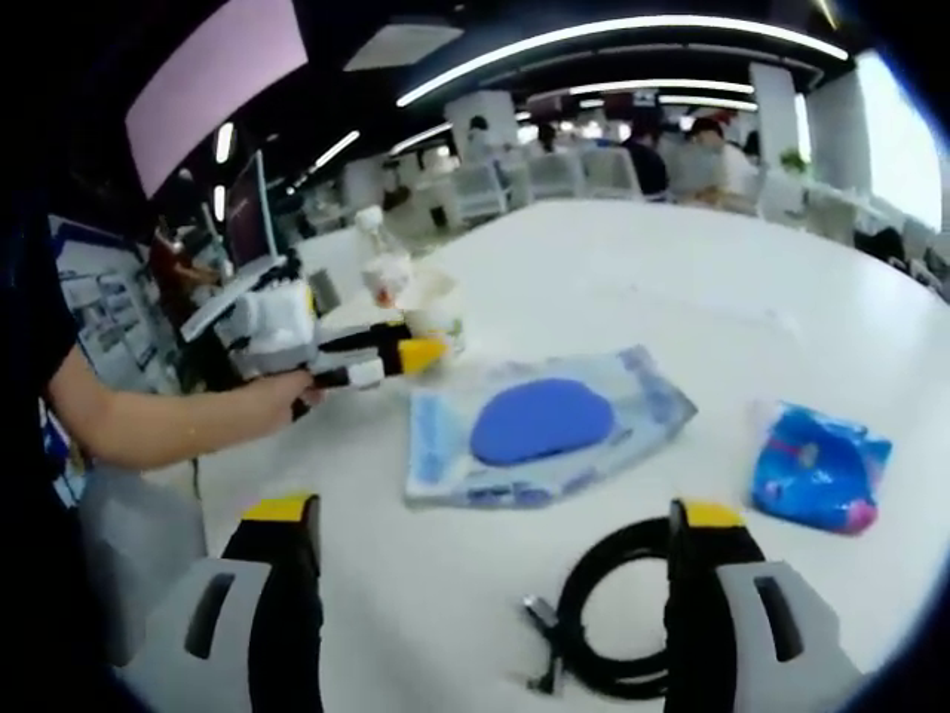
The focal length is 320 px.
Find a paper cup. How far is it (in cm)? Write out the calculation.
Location: (434, 315)
Opposite edges: (404, 316), (461, 310)
Apparent size = sqrt((461 - 404)^2 + (316 - 310)^2) = 57 px
True size ≈ 5.6 cm
Distance from the camera = focal length * true size / apparent size = 320 * 5.6 / 57 = 31.4 cm
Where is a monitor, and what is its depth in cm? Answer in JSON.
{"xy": [248, 230], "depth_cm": 50.2}
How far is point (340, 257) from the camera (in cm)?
175.1
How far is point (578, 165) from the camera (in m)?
2.226
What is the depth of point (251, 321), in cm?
19.9
